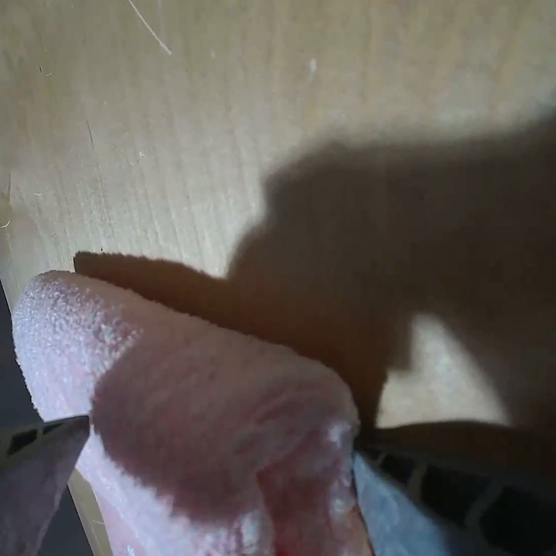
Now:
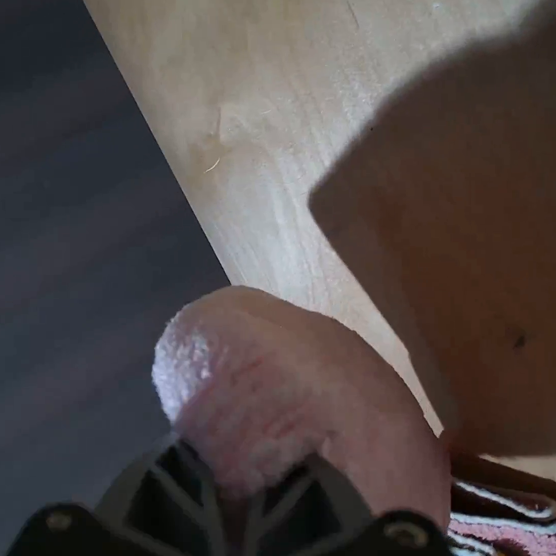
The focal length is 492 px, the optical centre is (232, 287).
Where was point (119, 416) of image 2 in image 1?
out of view
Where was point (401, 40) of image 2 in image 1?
[119, 176]
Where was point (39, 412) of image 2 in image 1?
out of view
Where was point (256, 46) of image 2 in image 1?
[32, 129]
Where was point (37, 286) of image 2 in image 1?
out of view
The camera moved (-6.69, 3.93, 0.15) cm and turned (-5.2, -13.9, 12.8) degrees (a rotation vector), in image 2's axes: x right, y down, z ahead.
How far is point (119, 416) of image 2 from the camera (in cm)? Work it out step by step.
Match in image 1: out of view, so can't triangulate
Estimated depth ≈ 94.1 cm
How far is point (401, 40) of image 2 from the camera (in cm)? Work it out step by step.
Match in image 1: (119, 176)
Lens distortion: too large to triangulate
Estimated depth ≈ 16.6 cm
